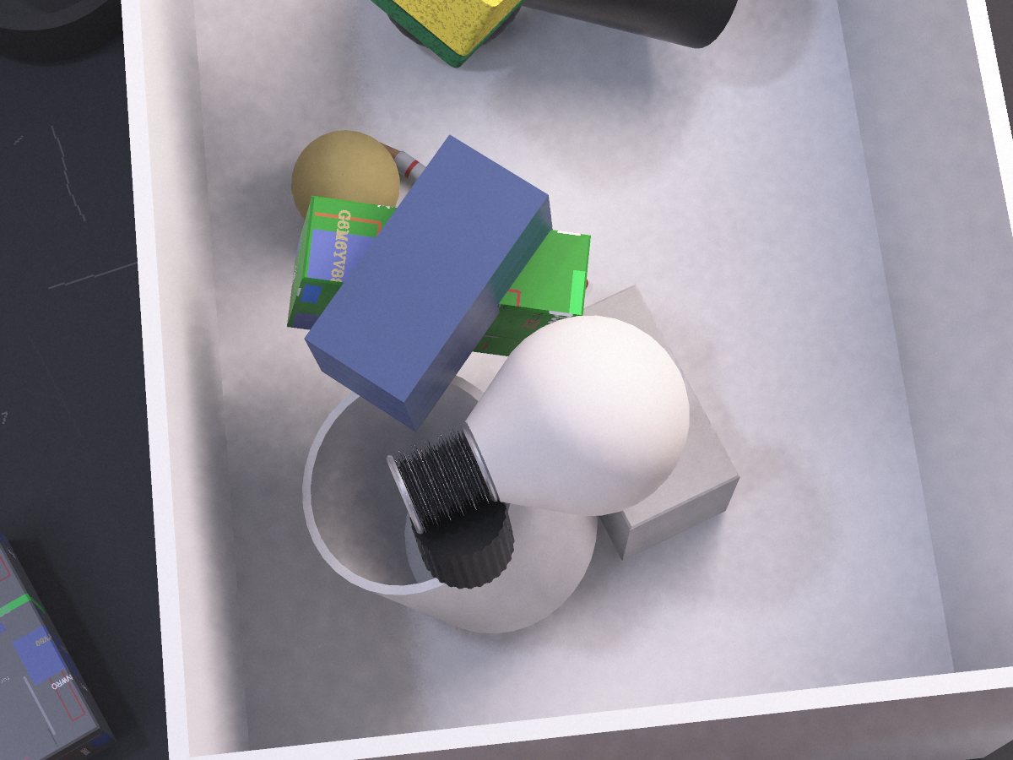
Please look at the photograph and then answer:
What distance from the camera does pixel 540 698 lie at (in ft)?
2.467

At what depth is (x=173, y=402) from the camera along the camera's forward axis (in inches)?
24.70

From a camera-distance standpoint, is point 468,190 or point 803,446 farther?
point 803,446

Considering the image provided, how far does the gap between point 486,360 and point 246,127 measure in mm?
131

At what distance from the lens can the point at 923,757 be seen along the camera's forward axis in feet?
2.384

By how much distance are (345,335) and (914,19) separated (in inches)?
9.01

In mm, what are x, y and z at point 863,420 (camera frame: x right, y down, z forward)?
(130, 15, 783)

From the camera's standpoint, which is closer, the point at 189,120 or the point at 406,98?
the point at 189,120

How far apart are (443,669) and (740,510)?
0.398ft

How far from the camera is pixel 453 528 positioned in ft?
2.092

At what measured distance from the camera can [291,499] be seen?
77.3cm

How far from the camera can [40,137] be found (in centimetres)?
81.9

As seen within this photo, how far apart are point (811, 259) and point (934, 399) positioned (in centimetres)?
8.6

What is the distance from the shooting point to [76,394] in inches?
31.01

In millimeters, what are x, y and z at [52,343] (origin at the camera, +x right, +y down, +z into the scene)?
(-168, -14, 794)

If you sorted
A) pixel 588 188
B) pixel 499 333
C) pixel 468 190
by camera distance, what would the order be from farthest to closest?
1. pixel 588 188
2. pixel 499 333
3. pixel 468 190

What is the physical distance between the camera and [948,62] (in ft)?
2.225
